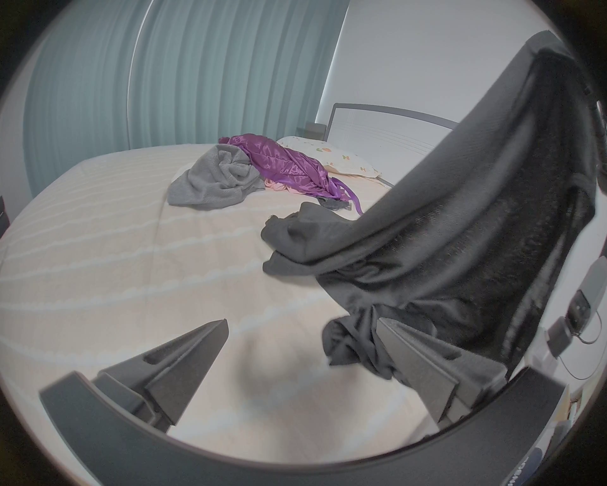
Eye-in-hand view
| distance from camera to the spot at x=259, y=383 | 11.7 cm |
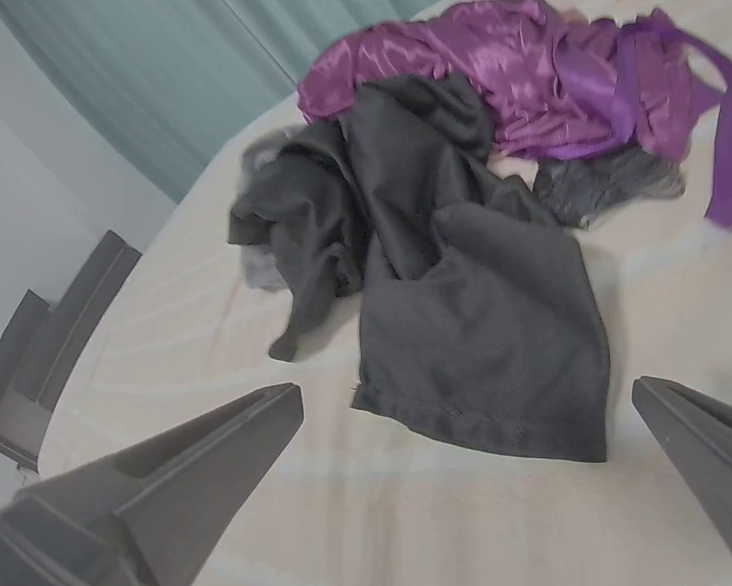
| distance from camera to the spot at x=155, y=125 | 205.8 cm |
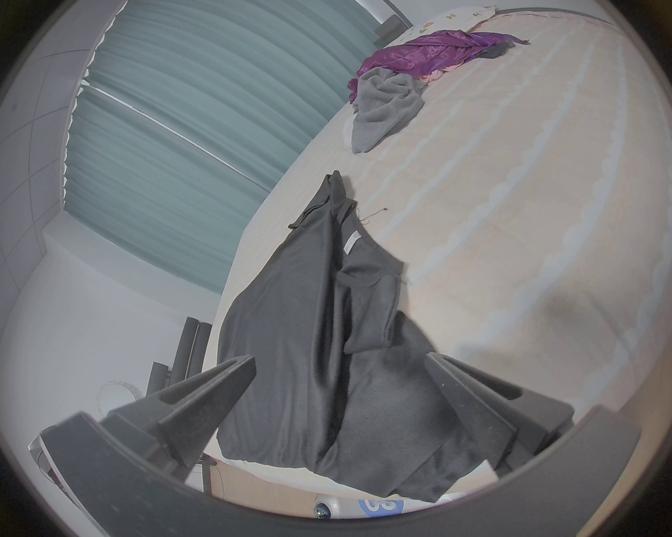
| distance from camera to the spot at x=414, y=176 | 22.0 cm |
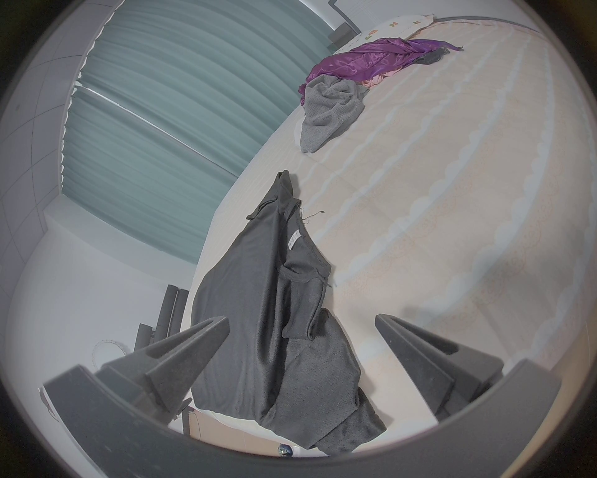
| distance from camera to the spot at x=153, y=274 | 172.8 cm |
